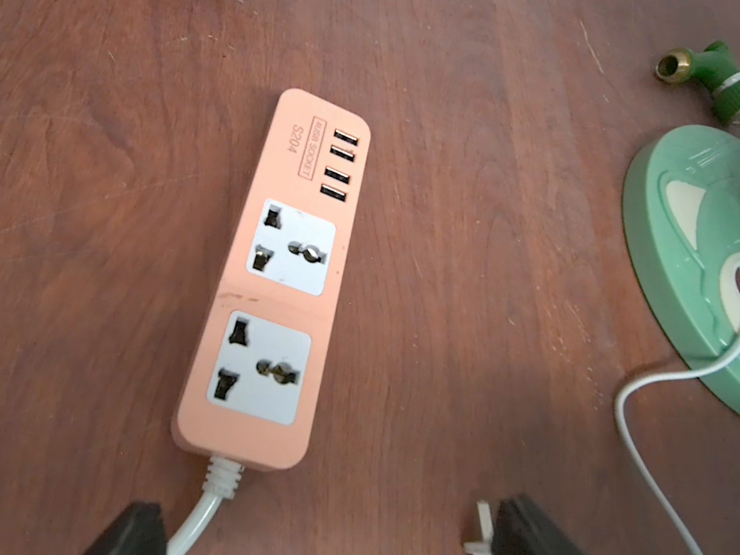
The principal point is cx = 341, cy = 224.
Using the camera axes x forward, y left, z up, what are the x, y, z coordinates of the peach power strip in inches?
(6.9, 1.2, -2.1)
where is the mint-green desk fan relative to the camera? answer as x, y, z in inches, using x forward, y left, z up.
(12.8, -10.4, 0.7)
